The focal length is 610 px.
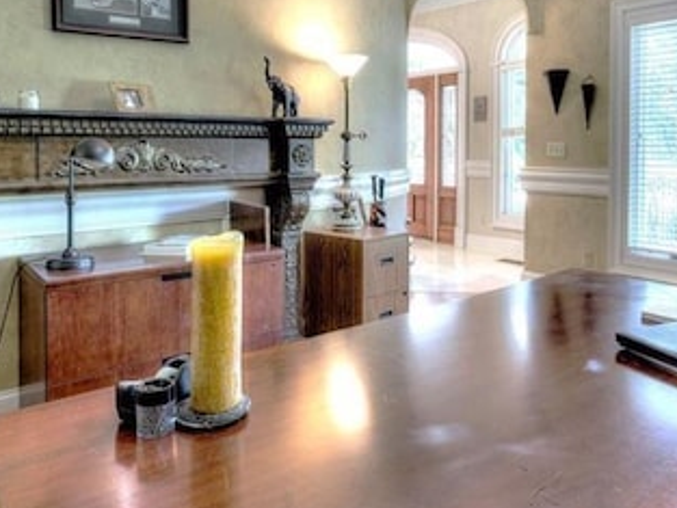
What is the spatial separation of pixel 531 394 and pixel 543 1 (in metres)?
4.07

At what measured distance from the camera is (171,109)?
2.96 m

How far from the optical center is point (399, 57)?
4.22 m

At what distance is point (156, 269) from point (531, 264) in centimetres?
320

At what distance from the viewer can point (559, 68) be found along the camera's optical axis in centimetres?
429

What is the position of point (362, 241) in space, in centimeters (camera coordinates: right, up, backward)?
(14, 8, -319)

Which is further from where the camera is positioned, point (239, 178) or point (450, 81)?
point (450, 81)

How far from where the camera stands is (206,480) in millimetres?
860

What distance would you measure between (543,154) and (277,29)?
231 centimetres

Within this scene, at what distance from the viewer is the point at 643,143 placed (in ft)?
12.9

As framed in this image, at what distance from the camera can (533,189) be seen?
4.61 meters

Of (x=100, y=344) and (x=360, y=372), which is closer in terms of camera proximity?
(x=360, y=372)

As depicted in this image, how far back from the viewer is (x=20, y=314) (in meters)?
2.66

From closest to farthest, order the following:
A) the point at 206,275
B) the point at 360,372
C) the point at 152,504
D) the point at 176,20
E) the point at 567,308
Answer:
1. the point at 152,504
2. the point at 206,275
3. the point at 360,372
4. the point at 567,308
5. the point at 176,20

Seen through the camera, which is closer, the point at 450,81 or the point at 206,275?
the point at 206,275

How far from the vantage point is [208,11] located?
3.04 meters

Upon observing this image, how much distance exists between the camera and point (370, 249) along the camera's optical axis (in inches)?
127

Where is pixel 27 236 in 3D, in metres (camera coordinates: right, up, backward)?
(-1.29, 0.08, -2.65)

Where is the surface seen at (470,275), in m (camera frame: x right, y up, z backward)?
(1.28, -0.19, -5.73)

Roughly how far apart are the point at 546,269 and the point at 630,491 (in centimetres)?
402

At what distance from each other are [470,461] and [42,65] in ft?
8.20

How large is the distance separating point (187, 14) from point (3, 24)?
2.60ft

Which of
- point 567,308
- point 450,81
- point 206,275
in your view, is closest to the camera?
point 206,275
